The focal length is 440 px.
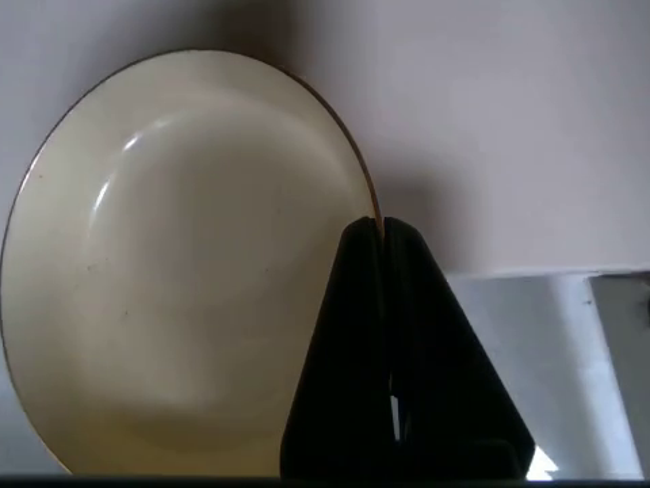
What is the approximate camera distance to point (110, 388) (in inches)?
6.87

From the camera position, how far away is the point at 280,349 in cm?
17.1

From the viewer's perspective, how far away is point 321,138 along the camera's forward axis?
6.18 inches

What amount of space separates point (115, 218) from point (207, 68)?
0.073 m

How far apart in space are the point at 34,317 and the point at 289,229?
104mm

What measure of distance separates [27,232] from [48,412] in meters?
0.069

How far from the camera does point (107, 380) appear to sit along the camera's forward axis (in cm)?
17.6

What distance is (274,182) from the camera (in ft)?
0.549

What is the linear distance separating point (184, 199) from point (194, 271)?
2.9 centimetres

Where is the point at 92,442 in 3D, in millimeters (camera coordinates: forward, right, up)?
(161, -83, -71)

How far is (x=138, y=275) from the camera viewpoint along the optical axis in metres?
0.183

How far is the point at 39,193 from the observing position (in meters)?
0.178

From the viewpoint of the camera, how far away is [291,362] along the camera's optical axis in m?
0.168

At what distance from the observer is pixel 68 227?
0.603 ft

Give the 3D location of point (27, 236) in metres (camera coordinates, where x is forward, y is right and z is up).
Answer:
(0.178, -0.116, 0.003)

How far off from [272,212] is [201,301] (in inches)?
1.84

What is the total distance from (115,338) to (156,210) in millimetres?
53

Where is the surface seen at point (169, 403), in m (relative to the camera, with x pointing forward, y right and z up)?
(0.174, -0.060, -0.062)
